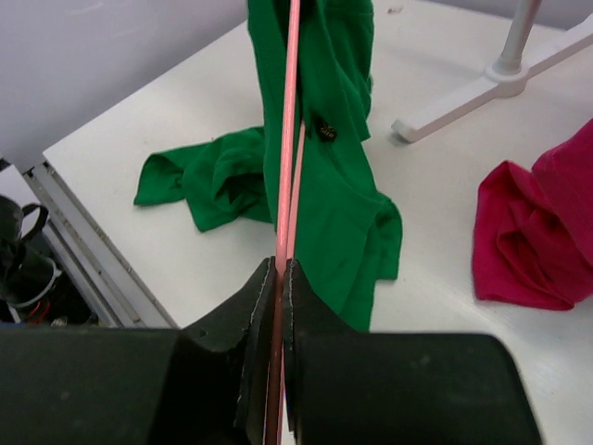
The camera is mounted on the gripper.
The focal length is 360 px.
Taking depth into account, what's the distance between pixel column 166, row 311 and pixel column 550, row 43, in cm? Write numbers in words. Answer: sixty-four centimetres
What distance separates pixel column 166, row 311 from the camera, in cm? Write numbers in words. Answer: forty-one centimetres
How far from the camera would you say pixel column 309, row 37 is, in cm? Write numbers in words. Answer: seventeen centimetres
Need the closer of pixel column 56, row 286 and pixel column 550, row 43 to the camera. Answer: pixel column 56, row 286
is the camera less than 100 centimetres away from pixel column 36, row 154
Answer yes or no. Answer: yes
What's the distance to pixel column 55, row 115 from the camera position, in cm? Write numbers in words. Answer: sixty-five centimetres
